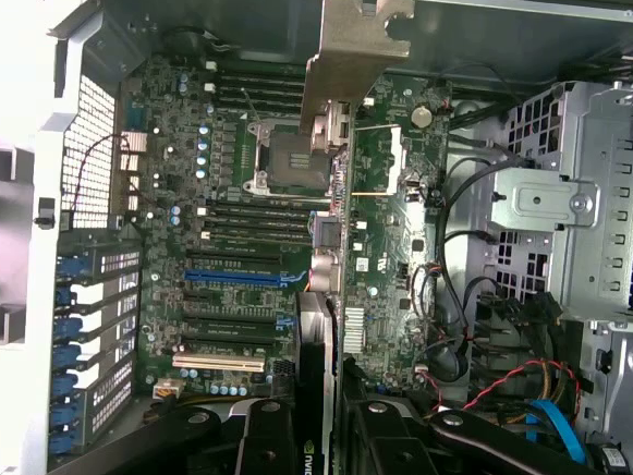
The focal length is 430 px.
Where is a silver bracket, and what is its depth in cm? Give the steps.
Position in the image: (535, 201)
Edge pixels: (495, 196), (595, 205)
Apparent size = √((595 − 495)² + (205 − 196)²) = 100 px
Physical size ≈ 8.2 cm
Depth = focal length × physical size ÷ apparent size = 430 × 8.2 ÷ 100 = 35.3 cm
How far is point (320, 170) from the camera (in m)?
0.408
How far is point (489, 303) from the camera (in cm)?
35.5
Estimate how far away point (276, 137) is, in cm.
40.7
